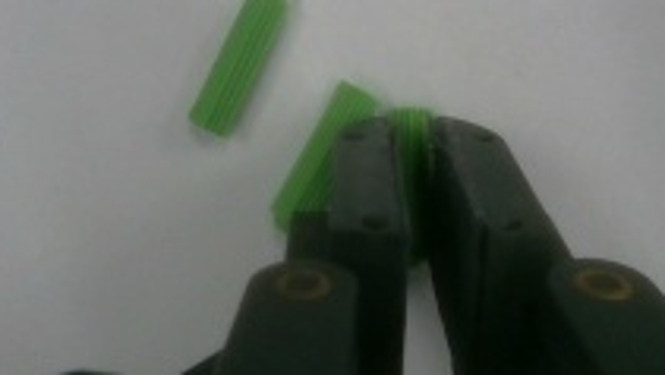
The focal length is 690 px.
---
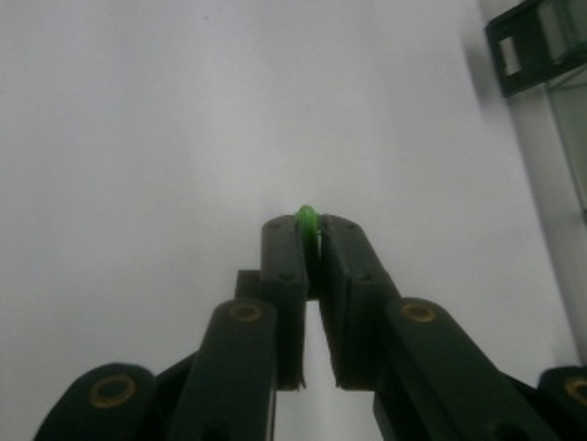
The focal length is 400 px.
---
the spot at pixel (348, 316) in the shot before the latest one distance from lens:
60 millimeters.
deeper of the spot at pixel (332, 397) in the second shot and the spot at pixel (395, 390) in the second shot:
The spot at pixel (332, 397) in the second shot.
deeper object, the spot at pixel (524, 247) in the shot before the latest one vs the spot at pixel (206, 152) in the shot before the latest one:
The spot at pixel (206, 152) in the shot before the latest one.
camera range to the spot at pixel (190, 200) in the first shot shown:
113 millimeters.
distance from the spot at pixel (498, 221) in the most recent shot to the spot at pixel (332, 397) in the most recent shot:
82 millimeters.
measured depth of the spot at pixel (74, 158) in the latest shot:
134 millimeters.
